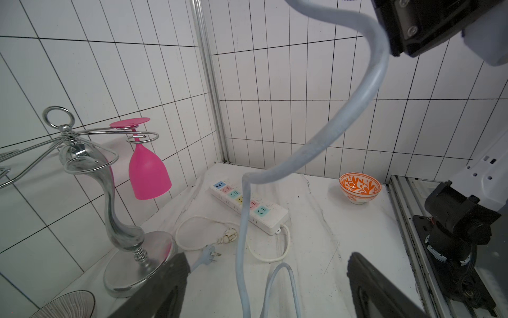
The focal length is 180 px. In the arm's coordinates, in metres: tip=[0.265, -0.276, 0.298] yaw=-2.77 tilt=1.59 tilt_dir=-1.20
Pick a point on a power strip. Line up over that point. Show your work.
Power strip: at (268, 215)
Going straight down, the gripper lands: below the image
Gap right in the image ≈ -0.007 m
Gap up in the image ≈ 0.309 m
Image right, in the arm's axes = (cos(yaw), sin(yaw)) = (cos(-2.77), sin(-2.77)) = (-0.932, -0.363)
Image up, in the arm's axes = (-sin(yaw), cos(yaw)) = (0.363, -0.932)
Move = gap right × image right + gap up × image up = -0.007 × (-0.932, -0.363) + 0.309 × (0.363, -0.932) = (0.119, -0.285) m
Goal = tip + move = (0.265, -0.276) + (0.119, -0.285) = (0.384, -0.561) m
Length of the move = √(0.119² + (-0.285)²) = 0.309 m
Lined up to begin with (within 0.02 m)? 0.309 ≥ 0.02, so no
